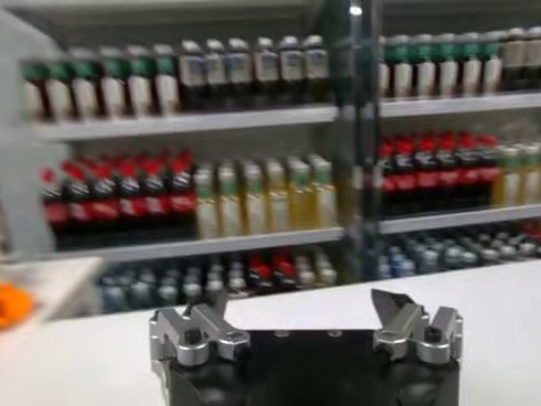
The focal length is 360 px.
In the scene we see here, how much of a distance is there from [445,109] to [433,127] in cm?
33.1

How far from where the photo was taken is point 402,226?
1.12 metres

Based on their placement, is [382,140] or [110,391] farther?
[382,140]

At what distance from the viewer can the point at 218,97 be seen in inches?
41.25

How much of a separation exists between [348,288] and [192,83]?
0.72 metres

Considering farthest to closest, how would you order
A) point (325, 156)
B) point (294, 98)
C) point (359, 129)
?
point (325, 156)
point (294, 98)
point (359, 129)

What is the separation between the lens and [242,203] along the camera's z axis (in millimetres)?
1104

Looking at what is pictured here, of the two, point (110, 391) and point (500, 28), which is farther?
point (500, 28)

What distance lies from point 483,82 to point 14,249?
1.44 metres

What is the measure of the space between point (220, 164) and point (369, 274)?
23.03 inches

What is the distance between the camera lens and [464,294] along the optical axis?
0.55 meters

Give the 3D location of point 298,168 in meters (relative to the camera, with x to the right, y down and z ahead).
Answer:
(0.084, -0.104, 1.094)

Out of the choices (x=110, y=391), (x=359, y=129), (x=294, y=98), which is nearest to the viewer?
(x=110, y=391)

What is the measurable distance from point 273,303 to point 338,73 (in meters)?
0.72

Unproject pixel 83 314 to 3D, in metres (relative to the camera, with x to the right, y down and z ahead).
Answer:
(-0.413, 0.247, 0.804)

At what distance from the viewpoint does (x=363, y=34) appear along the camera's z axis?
3.033ft

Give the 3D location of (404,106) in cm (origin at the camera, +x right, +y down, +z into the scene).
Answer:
(40.0, -28.6, 107.1)

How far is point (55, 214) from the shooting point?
1022 millimetres

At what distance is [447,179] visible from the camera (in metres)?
1.14

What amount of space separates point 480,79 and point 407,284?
2.834ft

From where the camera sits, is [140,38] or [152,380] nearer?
[152,380]

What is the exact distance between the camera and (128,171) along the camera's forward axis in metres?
1.05

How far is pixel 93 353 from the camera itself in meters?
0.48
